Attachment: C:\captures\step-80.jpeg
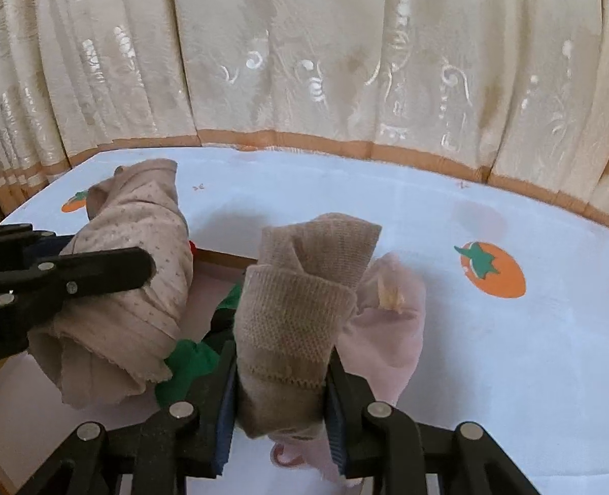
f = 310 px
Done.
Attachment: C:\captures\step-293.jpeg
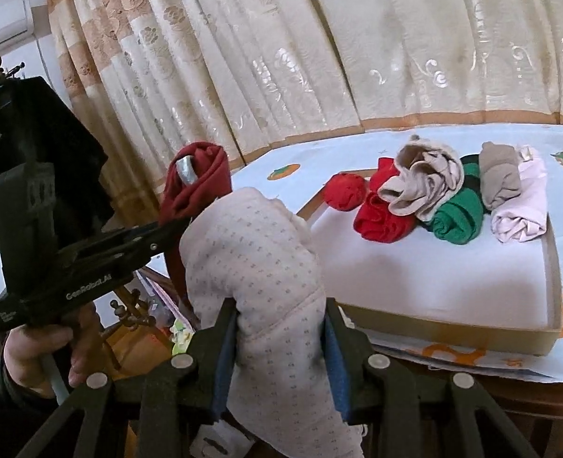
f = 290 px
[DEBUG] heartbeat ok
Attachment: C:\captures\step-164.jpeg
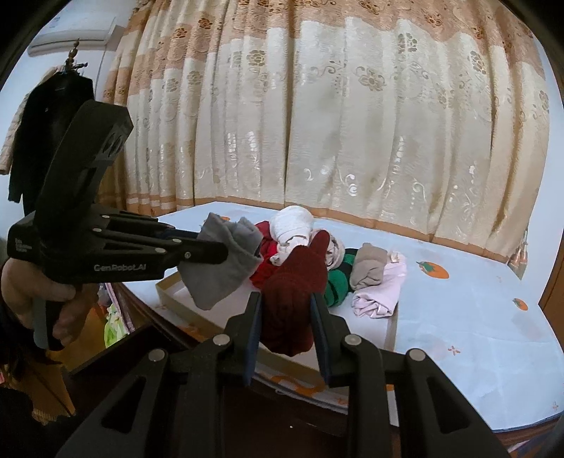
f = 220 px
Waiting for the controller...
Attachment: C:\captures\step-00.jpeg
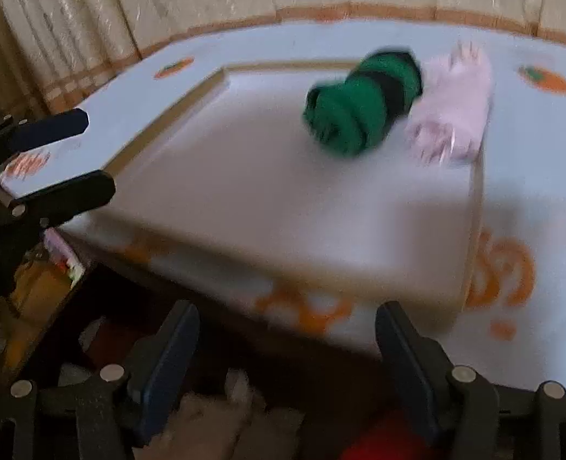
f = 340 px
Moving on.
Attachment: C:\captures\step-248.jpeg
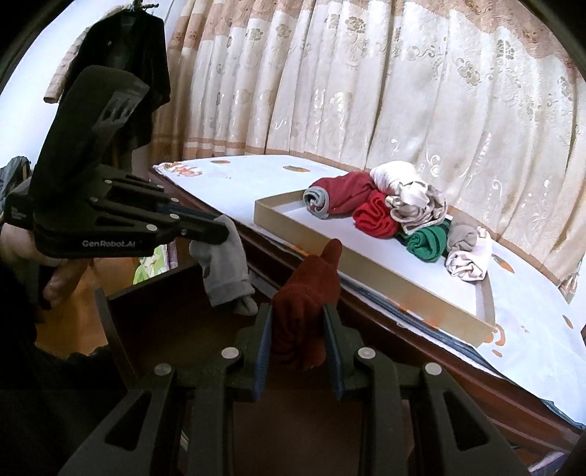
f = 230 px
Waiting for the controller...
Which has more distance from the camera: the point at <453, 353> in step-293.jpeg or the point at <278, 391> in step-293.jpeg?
Farther: the point at <453, 353> in step-293.jpeg

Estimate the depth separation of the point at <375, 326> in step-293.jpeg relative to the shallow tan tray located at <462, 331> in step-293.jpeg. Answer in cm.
Estimated 5.0 centimeters.

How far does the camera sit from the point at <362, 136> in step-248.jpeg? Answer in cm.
Somewhere near 65.6 centimeters.

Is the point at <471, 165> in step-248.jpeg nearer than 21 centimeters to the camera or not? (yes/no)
no

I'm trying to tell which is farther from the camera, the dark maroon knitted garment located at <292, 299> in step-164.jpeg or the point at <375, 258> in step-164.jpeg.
Looks like the point at <375, 258> in step-164.jpeg.

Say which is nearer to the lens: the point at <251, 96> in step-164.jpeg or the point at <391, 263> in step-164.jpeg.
The point at <391, 263> in step-164.jpeg is closest.

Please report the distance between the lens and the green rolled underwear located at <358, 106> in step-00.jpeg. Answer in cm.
Roughly 22.5 centimeters from the viewpoint.

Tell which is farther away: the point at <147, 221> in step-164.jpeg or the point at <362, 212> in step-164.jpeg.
The point at <362, 212> in step-164.jpeg is the farther one.

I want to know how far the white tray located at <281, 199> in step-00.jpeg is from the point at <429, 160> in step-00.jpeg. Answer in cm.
That's roughly 11.5 centimeters.

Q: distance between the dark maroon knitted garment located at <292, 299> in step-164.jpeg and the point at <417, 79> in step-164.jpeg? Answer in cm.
Close to 65.7 centimeters.

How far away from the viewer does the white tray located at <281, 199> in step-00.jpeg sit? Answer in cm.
It's roughly 24.1 centimeters from the lens.

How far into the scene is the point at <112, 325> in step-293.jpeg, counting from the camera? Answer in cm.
Depth: 134.1 centimeters.

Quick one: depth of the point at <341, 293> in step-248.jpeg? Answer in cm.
Depth: 20.7 centimeters.

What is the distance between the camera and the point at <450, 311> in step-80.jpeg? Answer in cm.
Its depth is about 23.9 centimeters.

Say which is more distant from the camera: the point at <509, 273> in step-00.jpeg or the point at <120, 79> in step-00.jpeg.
The point at <120, 79> in step-00.jpeg, by depth.

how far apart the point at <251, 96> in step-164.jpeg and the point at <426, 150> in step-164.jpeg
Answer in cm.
My estimate is 60.1 centimeters.

